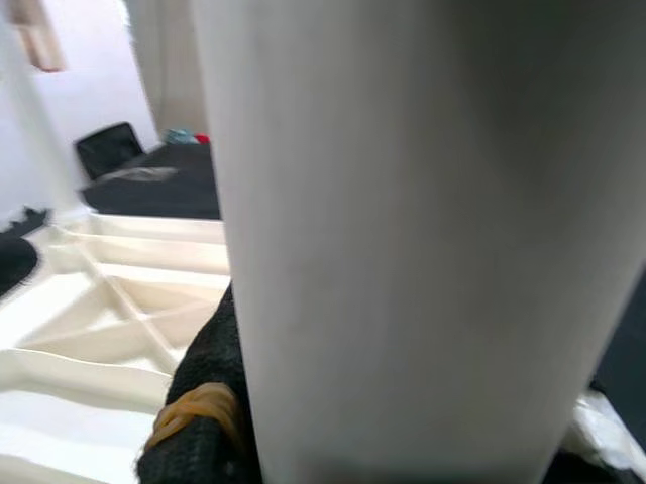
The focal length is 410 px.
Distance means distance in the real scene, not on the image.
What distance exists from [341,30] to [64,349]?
1.175 feet

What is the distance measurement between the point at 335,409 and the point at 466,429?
1.9 cm

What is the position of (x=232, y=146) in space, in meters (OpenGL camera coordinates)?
(-0.012, 0.012, -0.054)

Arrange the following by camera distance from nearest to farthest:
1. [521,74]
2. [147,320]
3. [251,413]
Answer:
[521,74], [251,413], [147,320]

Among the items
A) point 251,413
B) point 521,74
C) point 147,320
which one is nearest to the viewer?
point 521,74

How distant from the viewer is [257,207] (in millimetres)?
54

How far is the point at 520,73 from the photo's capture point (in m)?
0.043

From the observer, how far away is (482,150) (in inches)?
1.80

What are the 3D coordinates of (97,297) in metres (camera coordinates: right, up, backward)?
(-0.210, -0.056, -0.383)

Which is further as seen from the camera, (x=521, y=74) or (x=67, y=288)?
(x=67, y=288)

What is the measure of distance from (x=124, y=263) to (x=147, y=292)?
87 millimetres

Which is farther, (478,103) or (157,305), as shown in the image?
(157,305)

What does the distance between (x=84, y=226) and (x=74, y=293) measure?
0.395 feet

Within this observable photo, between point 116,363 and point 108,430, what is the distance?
0.060 m

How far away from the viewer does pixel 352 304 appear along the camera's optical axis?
5.3 centimetres

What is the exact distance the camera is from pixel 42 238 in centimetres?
48.5

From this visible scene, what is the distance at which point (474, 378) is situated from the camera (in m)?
0.056

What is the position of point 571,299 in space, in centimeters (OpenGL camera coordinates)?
(3.1, -0.8, -5.2)

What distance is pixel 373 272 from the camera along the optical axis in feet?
0.166

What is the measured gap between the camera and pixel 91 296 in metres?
0.378

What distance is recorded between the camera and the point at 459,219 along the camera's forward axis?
0.157 ft

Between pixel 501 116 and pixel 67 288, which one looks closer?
pixel 501 116

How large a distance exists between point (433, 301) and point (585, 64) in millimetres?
30
